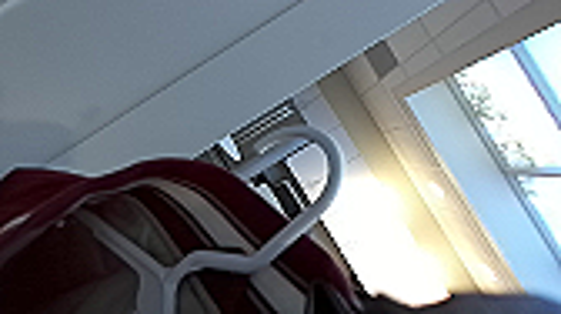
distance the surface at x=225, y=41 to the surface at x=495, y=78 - 2.92 m
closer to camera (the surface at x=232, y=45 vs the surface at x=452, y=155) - the surface at x=232, y=45
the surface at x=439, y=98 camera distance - 3.06 m
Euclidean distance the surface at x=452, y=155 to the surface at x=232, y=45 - 3.34 m
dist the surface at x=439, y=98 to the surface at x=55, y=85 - 3.34 m
